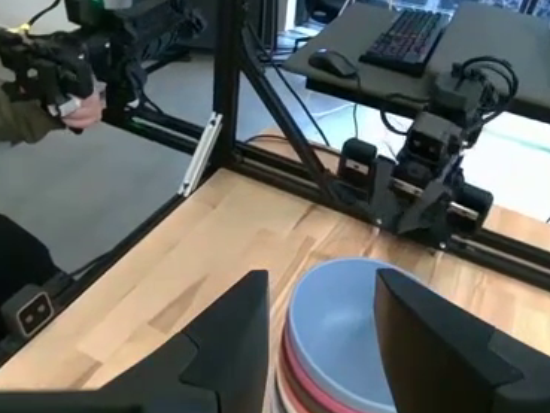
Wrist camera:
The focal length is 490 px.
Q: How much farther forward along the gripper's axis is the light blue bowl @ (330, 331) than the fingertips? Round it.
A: Approx. 25cm.
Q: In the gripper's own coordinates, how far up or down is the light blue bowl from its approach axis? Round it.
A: Roughly 19cm down.
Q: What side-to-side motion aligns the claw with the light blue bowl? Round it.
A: From here, 3cm to the right.
